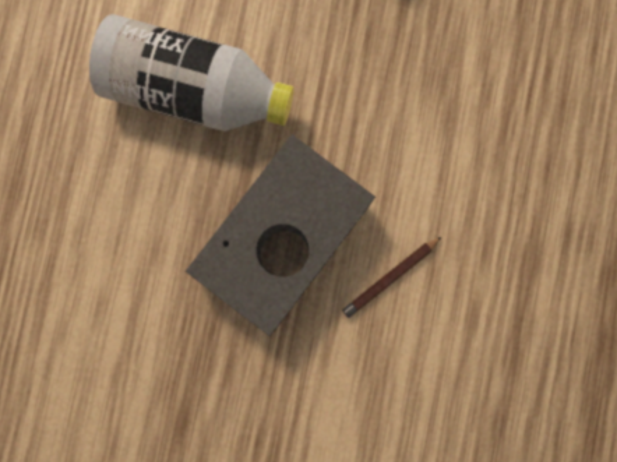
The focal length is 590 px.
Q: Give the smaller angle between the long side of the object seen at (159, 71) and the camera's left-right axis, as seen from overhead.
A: About 16 deg
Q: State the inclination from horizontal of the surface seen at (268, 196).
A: About 0 deg
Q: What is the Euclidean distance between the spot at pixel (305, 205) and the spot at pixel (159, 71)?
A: About 0.140 m
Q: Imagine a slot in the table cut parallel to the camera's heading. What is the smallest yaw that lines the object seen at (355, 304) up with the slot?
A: About 50 deg
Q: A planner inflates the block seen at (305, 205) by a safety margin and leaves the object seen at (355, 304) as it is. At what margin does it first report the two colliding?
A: About 0.032 m
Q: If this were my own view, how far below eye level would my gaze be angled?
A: About 83 deg
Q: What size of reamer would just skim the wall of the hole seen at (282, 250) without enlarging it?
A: About 0.038 m
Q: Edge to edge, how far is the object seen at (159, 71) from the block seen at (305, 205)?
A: About 0.013 m
